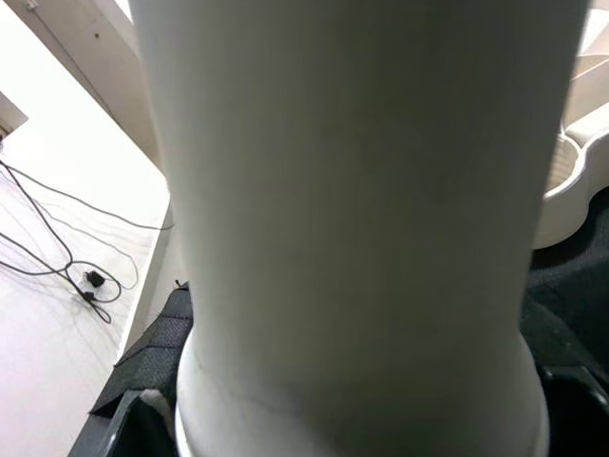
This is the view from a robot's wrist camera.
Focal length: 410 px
The spot at pixel 137,392 is how far from the camera? [cm] Tell me briefly.
The camera is 6.5 cm from the spot at pixel 137,392.

Note to self: check how much farther the spot at pixel 157,332 is from the camera than the spot at pixel 234,181. [cm] Tell me briefly.
Around 2.2 cm, I think.

distance from camera to the spot at pixel 285,413? [cm] Tell me briefly.
6.1 cm from the camera.

Can you tell how far the spot at pixel 223,440 is from the camera? [cm] Tell me briefly.
Somewhere near 6.3 cm.

